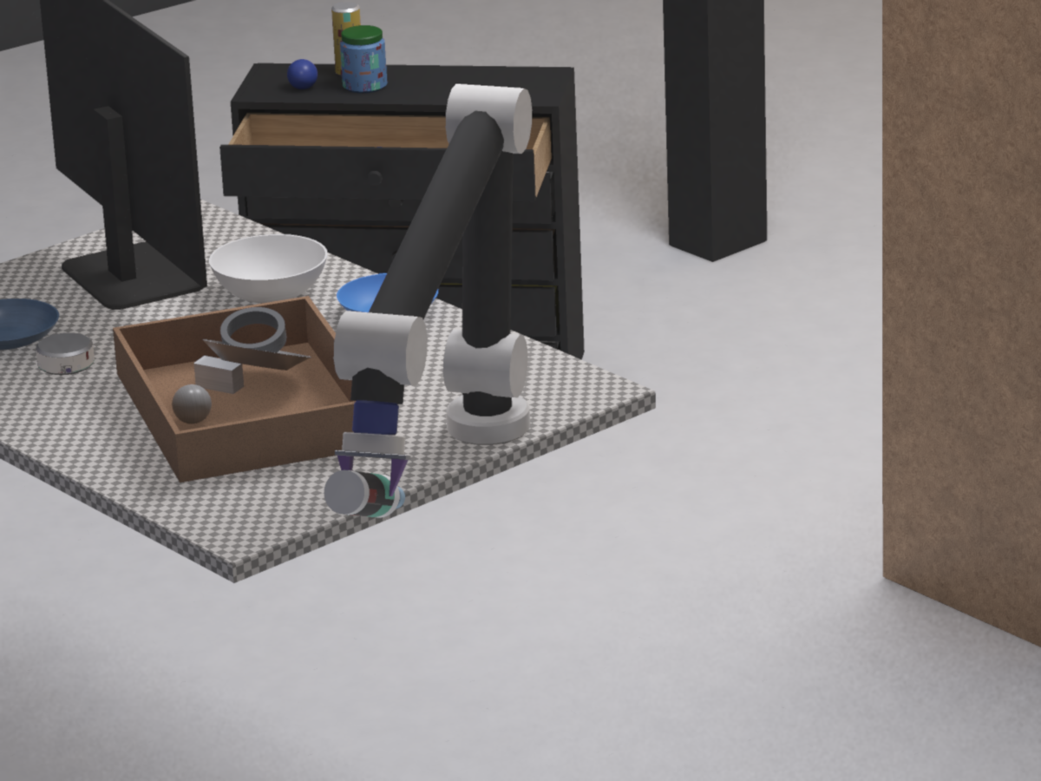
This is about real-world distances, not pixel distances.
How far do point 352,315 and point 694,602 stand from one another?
5.470 ft

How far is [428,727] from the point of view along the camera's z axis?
6119mm

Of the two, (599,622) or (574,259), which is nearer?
(599,622)

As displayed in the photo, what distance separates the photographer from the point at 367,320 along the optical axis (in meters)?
4.938

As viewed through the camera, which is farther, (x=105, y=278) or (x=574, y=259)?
(x=574, y=259)

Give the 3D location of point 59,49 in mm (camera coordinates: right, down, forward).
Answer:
(-731, -540, 6065)

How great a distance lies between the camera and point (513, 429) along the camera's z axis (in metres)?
5.400

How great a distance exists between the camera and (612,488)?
22.592ft

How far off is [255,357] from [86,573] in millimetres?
1259

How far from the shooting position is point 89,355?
18.672ft

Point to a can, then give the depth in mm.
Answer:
[65,353], 5667 mm

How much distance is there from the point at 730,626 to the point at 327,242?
49.52 inches

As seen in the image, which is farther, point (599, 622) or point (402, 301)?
point (599, 622)

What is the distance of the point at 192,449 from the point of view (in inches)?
209.26

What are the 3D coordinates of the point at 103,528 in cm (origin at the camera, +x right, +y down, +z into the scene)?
(-74.3, 24.7, 681.8)

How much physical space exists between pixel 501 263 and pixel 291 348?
511 millimetres

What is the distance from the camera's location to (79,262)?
19.859 ft

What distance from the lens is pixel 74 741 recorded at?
612.4 cm
